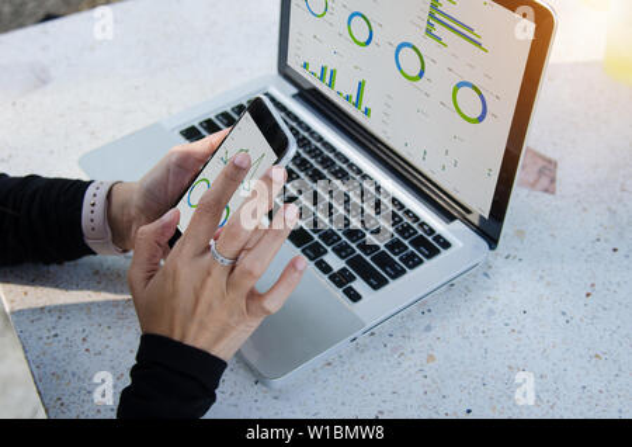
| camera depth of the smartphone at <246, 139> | 81 cm. |
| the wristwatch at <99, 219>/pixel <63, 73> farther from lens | Pixel <63, 73>. |
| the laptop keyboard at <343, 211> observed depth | 90 cm. |
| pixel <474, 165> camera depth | 85 cm. |
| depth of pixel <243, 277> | 73 cm. |
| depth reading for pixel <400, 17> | 84 cm. |
